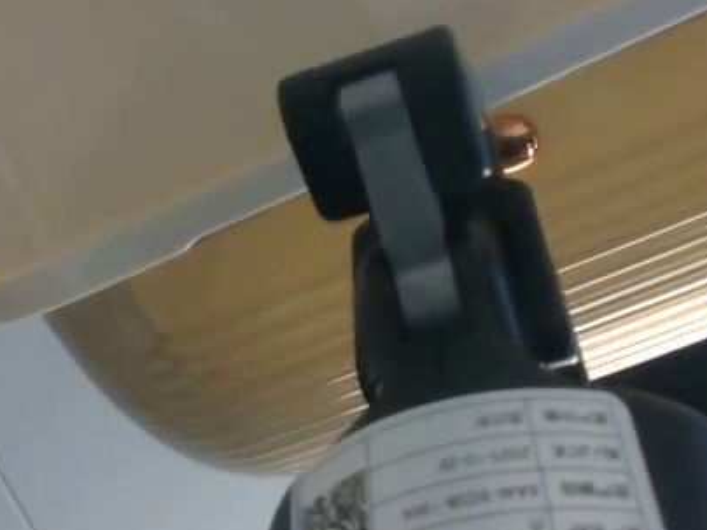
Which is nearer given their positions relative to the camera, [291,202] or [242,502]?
[291,202]

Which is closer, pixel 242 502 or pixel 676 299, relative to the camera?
pixel 676 299

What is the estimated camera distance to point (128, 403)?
0.343 meters

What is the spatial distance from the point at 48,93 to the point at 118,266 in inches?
2.03

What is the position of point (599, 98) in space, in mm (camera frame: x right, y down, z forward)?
(62, -42, 275)

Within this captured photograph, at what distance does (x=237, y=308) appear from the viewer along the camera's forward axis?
0.310 m

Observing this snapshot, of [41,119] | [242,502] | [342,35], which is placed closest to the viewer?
[342,35]

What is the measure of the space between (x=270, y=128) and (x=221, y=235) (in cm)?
4.0

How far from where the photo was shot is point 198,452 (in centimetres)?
35.7

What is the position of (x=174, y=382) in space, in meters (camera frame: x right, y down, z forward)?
(-0.055, 0.036, 0.327)

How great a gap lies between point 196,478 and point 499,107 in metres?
1.082

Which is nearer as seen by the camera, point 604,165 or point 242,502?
point 604,165

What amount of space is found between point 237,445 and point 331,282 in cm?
7.7

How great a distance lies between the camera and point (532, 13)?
0.260 metres

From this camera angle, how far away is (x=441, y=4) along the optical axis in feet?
0.862

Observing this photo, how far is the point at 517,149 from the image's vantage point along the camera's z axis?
0.276 meters

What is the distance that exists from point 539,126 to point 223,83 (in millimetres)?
83

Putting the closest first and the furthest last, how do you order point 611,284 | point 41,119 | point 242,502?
point 41,119 → point 611,284 → point 242,502

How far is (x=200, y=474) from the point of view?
1292mm

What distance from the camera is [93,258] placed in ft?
0.960

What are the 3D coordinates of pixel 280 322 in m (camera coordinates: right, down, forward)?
(-0.021, 0.017, 0.312)

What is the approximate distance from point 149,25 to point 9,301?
0.305 ft

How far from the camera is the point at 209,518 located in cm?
130.0
